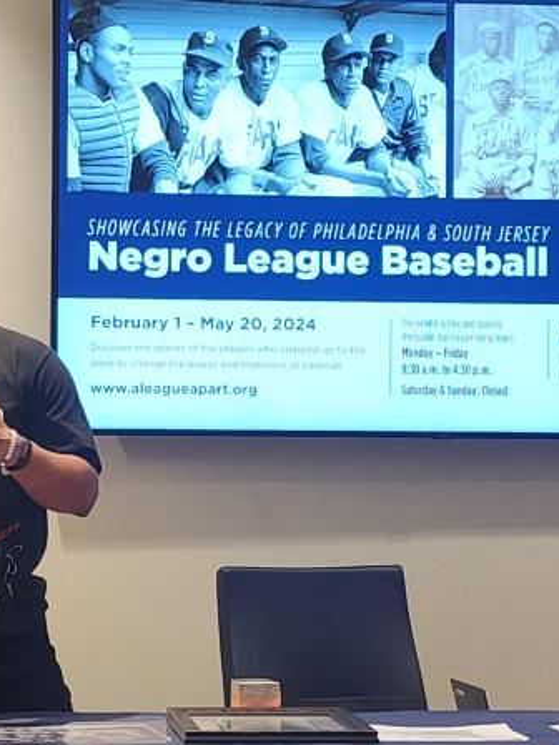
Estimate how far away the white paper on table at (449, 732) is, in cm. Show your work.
Opposite edges: (377, 736), (524, 734)
True span: about 24.0 cm
Apparent span = sqrt((524 - 377)^2 + (736 - 734)^2) = 147 px
Focal length: about 1530 px
Depth = focal length * true span / apparent span = 1530 * 24.0 / 147 = 249.8 cm
